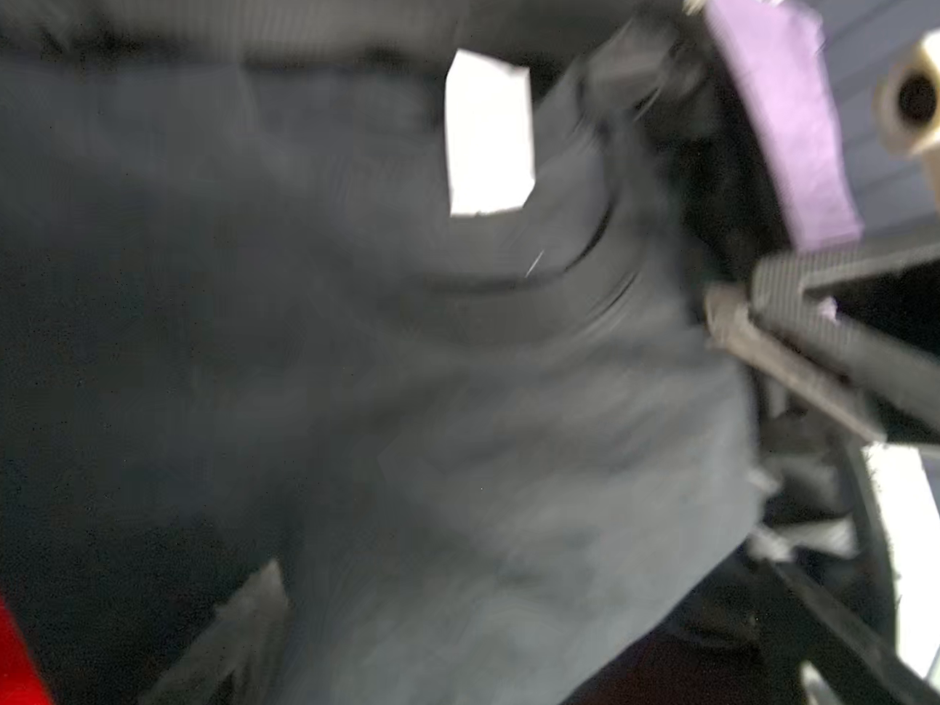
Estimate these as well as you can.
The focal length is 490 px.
What is the two-direction offset between the gripper axis and the cloth at pixel (242, 365) in centimetres? Round it. Just the number. Positive means right and up.
-7, +2

The cloth at pixel (242, 365): how far in front of the fingers, along the direction the hand points in centimetres? Round it. Just the number.
4

